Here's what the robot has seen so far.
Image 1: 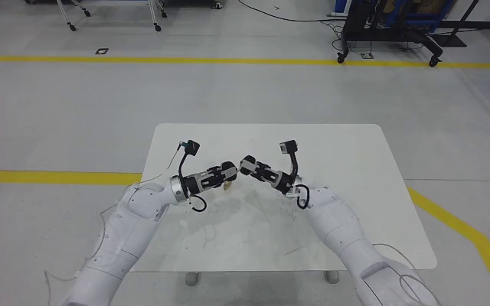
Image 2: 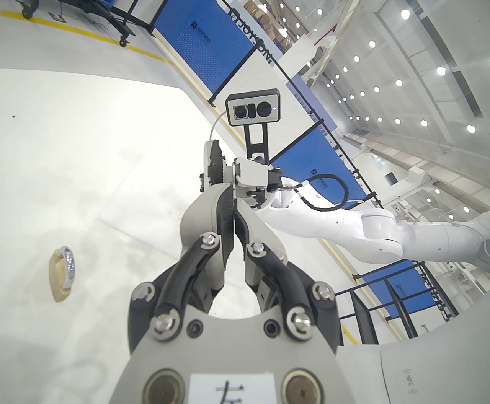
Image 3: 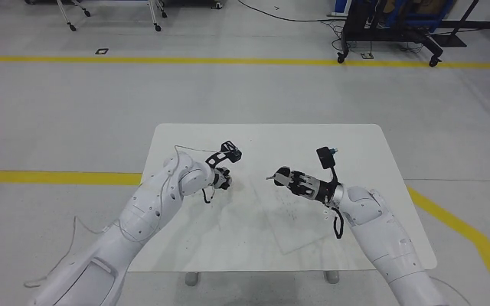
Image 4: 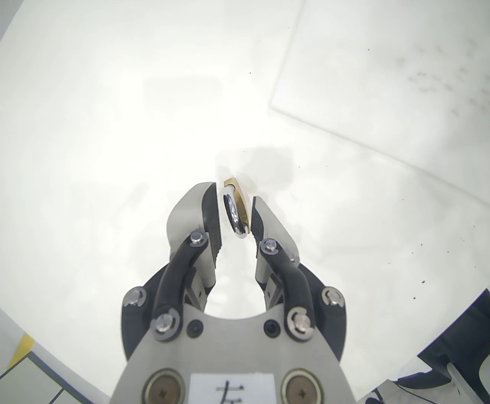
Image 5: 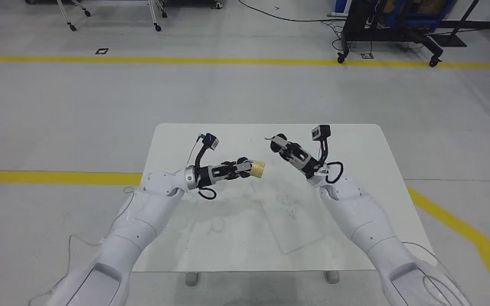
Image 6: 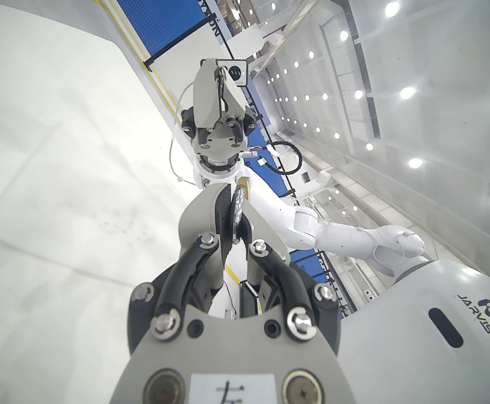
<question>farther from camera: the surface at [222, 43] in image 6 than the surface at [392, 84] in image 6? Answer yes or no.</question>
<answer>no</answer>
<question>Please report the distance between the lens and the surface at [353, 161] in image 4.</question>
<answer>I'd estimate 16 centimeters.</answer>
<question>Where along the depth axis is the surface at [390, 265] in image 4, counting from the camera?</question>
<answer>18 centimeters, roughly.</answer>
